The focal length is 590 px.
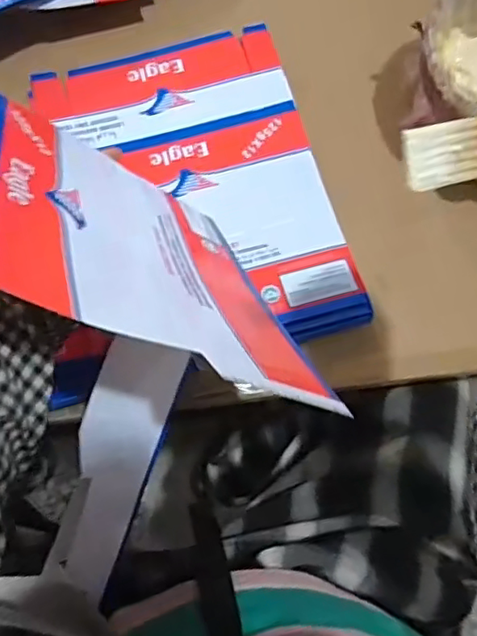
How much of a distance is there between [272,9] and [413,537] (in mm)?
509

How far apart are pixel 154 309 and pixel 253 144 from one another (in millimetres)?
288

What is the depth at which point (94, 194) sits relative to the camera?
0.37 m

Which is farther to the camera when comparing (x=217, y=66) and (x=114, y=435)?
(x=217, y=66)

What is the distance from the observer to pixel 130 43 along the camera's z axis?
0.55 m

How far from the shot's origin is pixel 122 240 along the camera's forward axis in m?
0.35

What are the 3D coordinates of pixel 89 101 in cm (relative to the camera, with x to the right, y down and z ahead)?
(-14.1, -20.6, 53.1)

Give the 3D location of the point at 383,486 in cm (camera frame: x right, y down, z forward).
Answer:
(11.9, 13.8, 53.1)

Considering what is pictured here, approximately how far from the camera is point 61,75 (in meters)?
0.53

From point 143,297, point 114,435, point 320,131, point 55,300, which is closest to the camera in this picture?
point 55,300

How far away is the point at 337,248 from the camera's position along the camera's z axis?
504 millimetres

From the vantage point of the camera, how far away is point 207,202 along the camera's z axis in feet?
1.70

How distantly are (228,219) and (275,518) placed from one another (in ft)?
0.85

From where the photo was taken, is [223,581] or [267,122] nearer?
[223,581]

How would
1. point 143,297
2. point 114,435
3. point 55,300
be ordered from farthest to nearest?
point 114,435 > point 143,297 > point 55,300

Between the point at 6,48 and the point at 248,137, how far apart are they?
0.24 metres

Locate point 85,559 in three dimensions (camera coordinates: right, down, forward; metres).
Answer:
(-0.108, 0.167, 0.423)

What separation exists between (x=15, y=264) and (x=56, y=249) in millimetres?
39

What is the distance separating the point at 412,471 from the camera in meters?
0.54

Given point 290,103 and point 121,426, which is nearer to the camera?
point 121,426

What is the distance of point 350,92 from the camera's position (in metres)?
0.58

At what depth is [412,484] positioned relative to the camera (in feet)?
1.75

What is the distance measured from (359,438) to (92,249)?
327 millimetres
